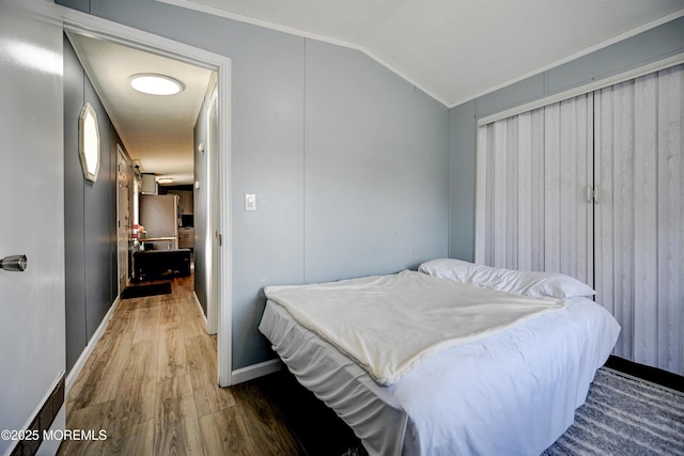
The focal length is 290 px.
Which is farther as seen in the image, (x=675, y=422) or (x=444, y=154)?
(x=444, y=154)

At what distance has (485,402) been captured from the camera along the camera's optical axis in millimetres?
1035

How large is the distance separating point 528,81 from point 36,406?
3887mm

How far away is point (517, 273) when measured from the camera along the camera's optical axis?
2367mm

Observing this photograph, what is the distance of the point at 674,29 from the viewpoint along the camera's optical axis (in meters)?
1.92

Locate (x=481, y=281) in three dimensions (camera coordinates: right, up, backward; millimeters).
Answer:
(1210, -463, -2490)

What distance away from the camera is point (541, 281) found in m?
2.14

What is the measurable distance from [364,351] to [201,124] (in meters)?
3.30

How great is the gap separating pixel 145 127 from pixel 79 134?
2.03 m

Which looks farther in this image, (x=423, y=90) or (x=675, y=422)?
(x=423, y=90)

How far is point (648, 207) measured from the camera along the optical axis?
206cm

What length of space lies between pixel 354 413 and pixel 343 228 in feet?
5.35

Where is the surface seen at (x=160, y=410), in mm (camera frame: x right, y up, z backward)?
(-1098, -1108, -1740)

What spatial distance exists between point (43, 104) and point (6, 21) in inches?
13.4

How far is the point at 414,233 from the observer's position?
3.07 m

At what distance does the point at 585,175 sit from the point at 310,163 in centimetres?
227

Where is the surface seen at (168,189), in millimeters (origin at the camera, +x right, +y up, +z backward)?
(-6758, 1497, -11172)

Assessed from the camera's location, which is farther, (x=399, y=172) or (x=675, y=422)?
(x=399, y=172)

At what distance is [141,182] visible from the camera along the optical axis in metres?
7.20

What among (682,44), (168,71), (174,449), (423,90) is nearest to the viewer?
(174,449)

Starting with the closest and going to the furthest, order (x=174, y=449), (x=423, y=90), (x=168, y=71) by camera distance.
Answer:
(x=174, y=449), (x=168, y=71), (x=423, y=90)

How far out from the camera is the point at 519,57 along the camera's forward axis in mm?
2473

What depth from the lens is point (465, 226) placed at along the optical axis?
326 centimetres
